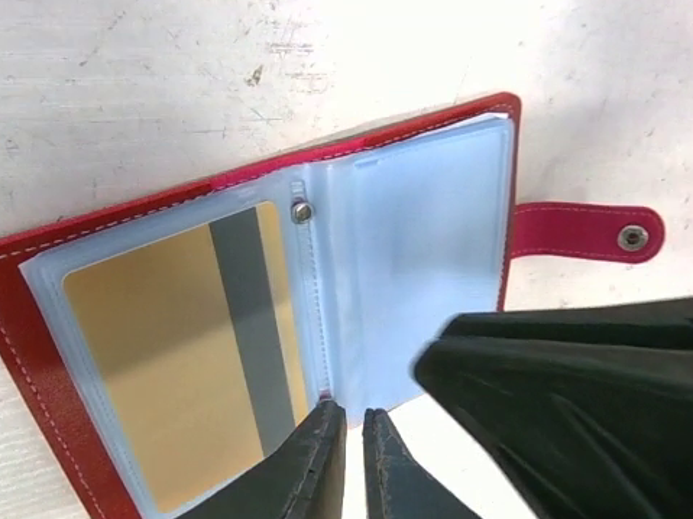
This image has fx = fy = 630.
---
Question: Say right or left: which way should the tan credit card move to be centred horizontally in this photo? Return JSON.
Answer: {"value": "right"}

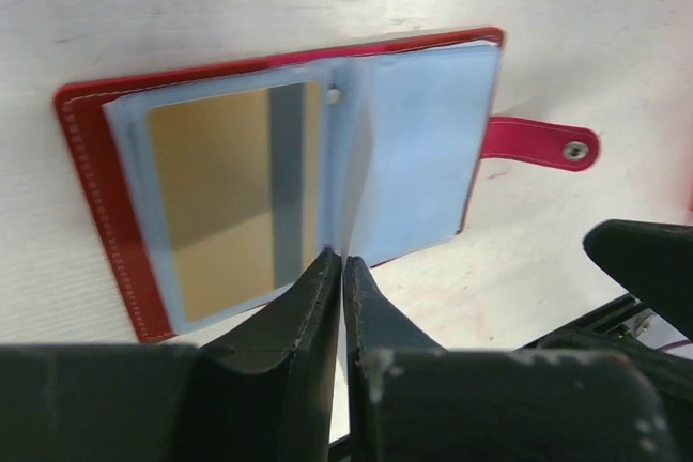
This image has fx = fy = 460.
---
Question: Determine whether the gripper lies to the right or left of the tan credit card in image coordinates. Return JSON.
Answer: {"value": "right"}

